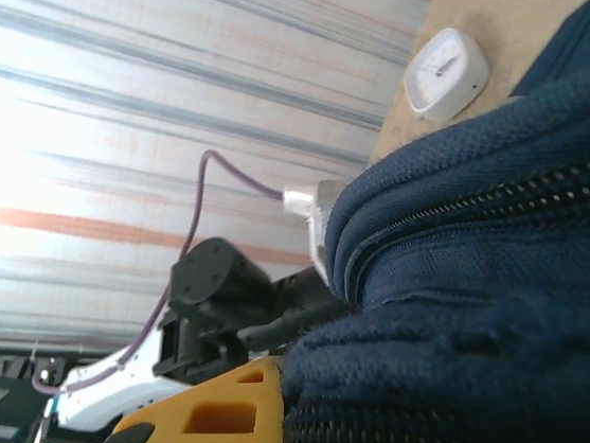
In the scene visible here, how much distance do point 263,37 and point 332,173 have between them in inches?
10.22

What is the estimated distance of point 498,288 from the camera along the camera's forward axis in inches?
2.77

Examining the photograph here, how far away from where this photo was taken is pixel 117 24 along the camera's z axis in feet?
1.908

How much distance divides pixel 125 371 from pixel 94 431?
106 millimetres

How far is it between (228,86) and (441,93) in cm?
33.0

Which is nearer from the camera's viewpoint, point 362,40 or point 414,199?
point 414,199

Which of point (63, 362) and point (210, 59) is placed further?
point (63, 362)

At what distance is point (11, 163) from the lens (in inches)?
25.03

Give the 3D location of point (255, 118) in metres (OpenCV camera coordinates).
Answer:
(-0.064, -0.169, 0.686)

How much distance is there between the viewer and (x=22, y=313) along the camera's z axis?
2.483 feet

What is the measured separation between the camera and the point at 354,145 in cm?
74.7

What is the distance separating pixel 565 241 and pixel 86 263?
2.598 ft

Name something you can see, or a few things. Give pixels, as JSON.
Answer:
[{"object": "navy fabric", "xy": [471, 322]}]

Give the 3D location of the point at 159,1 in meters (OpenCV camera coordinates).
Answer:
(-0.189, -0.306, 0.580)

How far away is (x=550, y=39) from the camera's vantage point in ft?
1.168

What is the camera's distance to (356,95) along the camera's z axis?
0.705 meters

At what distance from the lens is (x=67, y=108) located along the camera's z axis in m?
0.617

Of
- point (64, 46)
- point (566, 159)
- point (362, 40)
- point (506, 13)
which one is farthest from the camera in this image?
point (362, 40)
